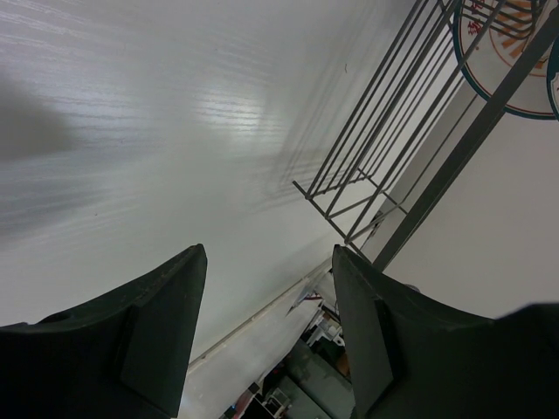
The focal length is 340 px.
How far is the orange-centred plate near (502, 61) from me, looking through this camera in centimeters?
The camera is 34.3 cm from the orange-centred plate near (502, 61).
